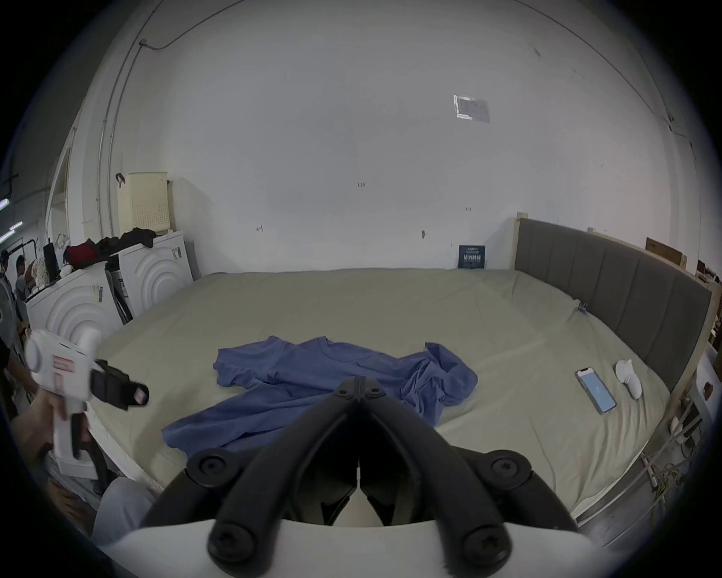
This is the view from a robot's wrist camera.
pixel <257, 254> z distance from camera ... 1.257 m.
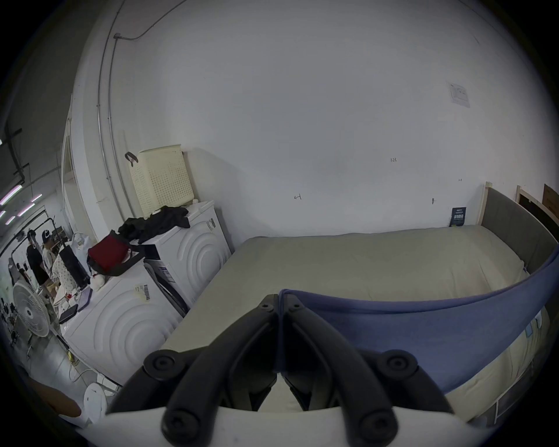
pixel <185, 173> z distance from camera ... 1.102 m.
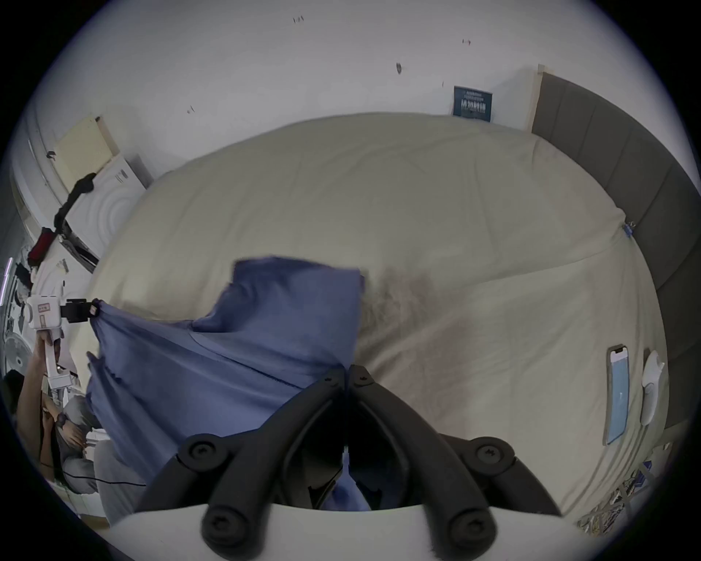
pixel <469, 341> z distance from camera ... 0.181 m.
